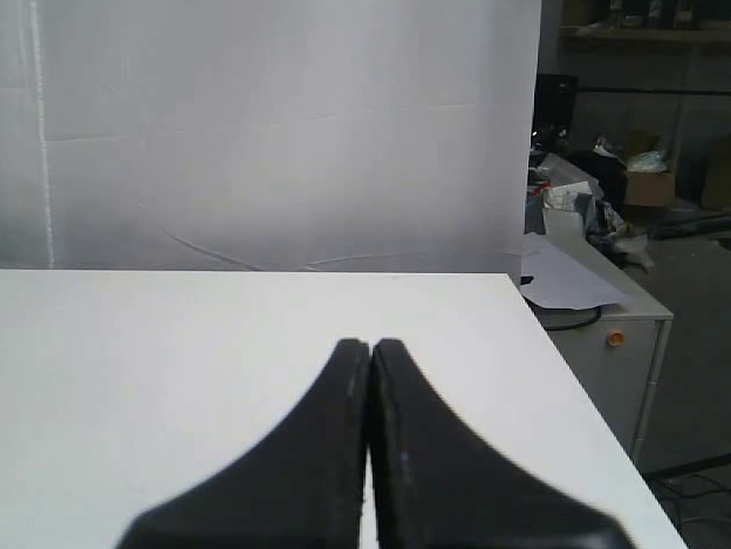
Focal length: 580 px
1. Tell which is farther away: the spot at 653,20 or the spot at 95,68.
the spot at 653,20
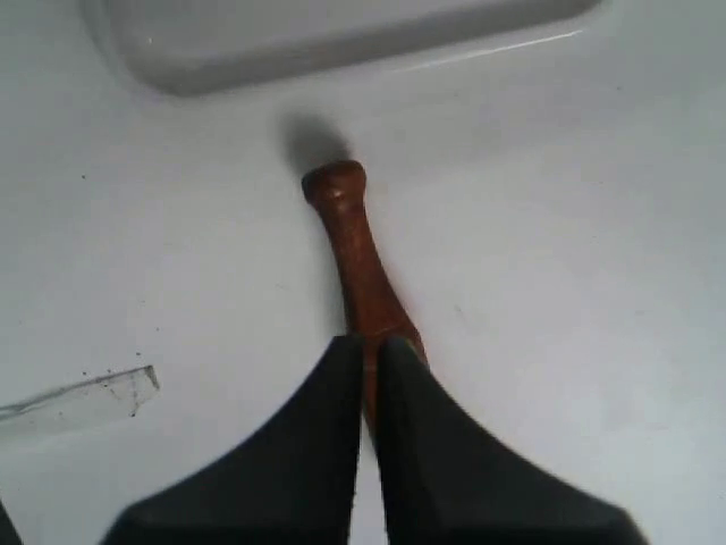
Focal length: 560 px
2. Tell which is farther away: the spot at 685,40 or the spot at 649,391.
the spot at 649,391
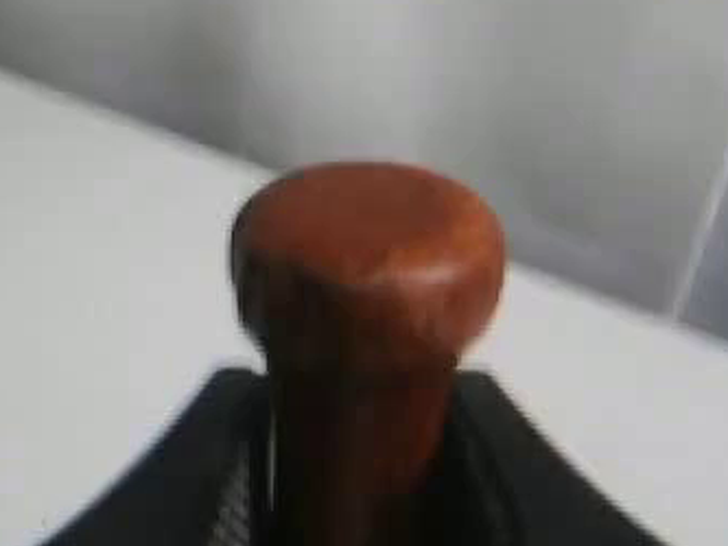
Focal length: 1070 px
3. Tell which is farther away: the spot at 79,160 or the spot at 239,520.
the spot at 79,160
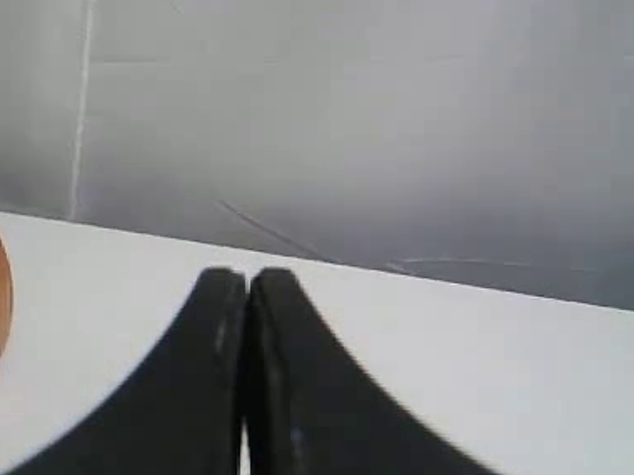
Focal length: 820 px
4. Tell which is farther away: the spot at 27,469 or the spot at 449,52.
the spot at 449,52
